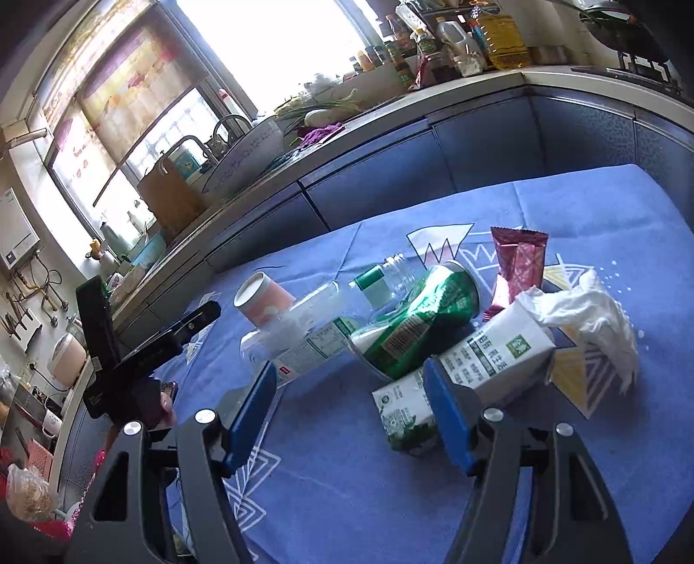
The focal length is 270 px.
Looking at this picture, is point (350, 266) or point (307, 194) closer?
point (350, 266)

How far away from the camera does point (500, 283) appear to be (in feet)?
0.695

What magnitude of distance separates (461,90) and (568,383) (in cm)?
73.6

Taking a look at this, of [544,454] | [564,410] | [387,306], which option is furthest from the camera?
[387,306]

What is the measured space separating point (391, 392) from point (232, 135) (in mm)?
1304

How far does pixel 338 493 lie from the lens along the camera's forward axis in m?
0.183

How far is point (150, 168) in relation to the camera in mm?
920

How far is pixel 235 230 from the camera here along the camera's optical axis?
0.706 m

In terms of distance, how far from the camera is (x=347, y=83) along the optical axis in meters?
0.870

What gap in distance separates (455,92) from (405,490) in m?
0.819

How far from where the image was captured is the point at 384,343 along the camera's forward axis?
198 mm

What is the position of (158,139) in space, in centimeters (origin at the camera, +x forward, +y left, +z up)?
(98.4, 105.2, 84.4)

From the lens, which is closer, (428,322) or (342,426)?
(428,322)

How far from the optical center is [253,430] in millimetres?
85

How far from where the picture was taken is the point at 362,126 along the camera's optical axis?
1.892ft

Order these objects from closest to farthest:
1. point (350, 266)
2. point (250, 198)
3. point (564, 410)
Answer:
point (564, 410) < point (350, 266) < point (250, 198)

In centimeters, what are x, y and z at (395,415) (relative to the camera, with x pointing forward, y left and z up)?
(15.9, -2.9, -7.9)

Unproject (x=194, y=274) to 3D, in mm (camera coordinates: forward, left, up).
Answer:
(770, 517, 63)

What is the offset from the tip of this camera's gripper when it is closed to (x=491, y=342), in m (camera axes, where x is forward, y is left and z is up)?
(0.028, -0.092, 0.004)

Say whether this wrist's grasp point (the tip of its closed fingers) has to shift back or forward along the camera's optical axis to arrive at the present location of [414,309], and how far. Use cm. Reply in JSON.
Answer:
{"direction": "forward", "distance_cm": 7.0}

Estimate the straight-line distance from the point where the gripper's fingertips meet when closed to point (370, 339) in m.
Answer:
0.077

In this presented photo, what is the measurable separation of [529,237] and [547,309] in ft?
0.258

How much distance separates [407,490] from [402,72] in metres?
1.273

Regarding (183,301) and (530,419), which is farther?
(183,301)

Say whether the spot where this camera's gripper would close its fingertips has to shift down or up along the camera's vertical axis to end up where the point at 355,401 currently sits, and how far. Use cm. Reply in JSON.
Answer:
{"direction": "down", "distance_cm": 6.7}

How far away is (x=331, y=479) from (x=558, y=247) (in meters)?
0.317

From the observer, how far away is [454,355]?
167mm
